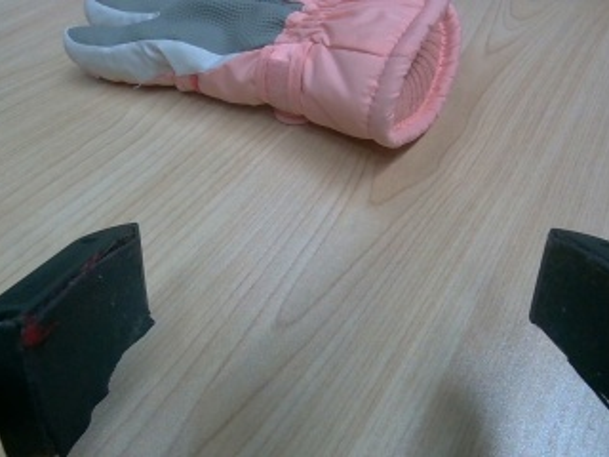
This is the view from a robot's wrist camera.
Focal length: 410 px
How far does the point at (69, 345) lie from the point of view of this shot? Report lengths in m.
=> 0.065
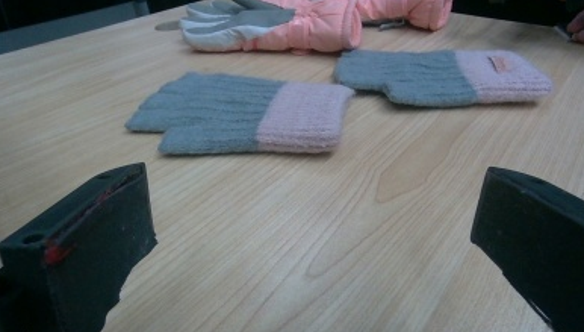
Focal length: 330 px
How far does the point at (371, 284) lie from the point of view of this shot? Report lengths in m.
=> 0.141
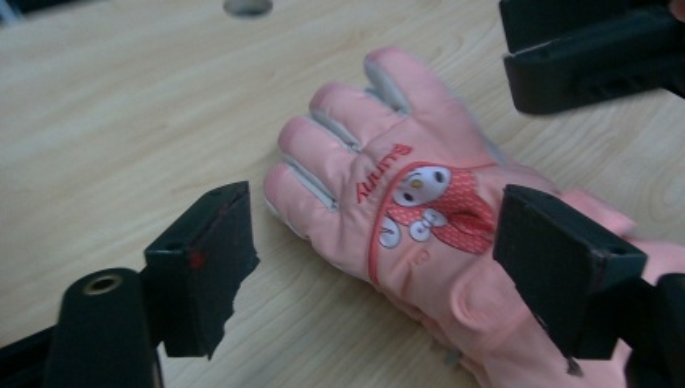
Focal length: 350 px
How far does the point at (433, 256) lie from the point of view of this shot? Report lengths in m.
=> 0.153
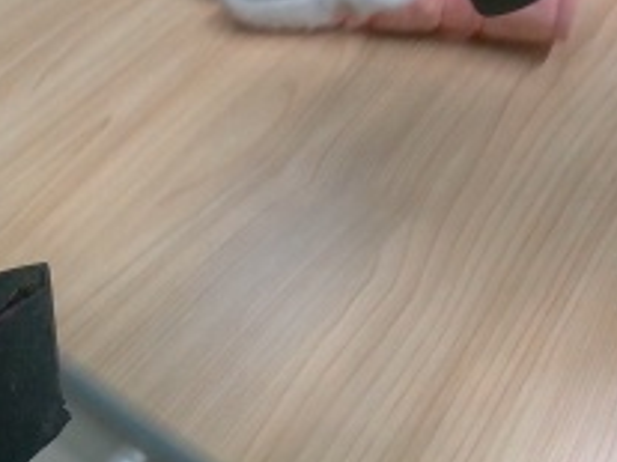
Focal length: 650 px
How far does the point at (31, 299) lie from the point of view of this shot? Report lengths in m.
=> 0.084
